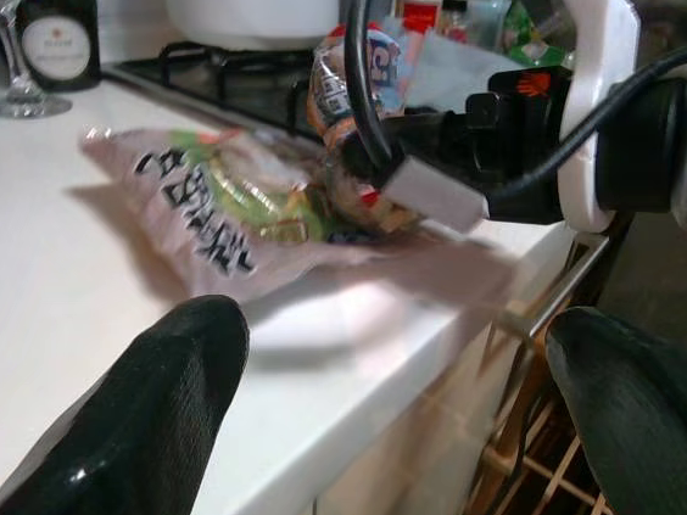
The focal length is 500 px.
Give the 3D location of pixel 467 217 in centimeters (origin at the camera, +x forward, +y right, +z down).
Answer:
(15.1, 3.8, -1.2)

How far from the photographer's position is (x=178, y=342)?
0.074 m

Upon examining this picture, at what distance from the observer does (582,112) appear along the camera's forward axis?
152 millimetres

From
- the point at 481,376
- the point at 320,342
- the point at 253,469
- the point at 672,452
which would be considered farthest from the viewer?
the point at 481,376

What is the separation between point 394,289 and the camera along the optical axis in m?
0.240

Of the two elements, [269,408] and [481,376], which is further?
[481,376]

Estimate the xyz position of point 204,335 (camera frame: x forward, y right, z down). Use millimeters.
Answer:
(80, -22, 13)

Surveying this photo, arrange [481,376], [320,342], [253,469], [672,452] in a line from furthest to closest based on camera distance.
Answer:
[481,376], [320,342], [253,469], [672,452]

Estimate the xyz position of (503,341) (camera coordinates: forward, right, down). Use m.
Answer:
(0.410, 0.134, 0.071)

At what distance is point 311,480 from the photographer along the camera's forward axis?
0.177 meters

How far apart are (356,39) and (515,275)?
18.1cm

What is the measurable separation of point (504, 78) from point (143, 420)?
17.6 cm

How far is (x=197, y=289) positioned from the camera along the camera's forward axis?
0.196 m

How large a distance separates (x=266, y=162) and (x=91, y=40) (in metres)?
0.362

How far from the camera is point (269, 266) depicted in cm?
20.6

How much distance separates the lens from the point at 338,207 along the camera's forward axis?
0.242 m

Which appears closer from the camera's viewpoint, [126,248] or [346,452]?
[346,452]

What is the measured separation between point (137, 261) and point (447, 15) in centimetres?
57.6

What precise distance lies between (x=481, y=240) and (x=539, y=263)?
0.059 meters

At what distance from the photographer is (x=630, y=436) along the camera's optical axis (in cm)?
7.3

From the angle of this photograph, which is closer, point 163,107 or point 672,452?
point 672,452

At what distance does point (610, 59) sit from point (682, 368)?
4.66 inches

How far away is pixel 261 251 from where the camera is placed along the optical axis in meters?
0.208
